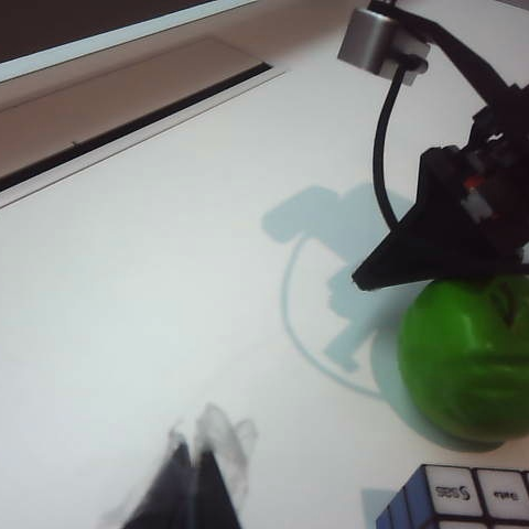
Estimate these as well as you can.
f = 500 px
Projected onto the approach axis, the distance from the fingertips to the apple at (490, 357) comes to 10.0 cm.
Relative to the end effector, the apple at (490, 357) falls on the right.
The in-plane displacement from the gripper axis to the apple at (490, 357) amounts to 11.2 cm to the right and 5.5 cm down.
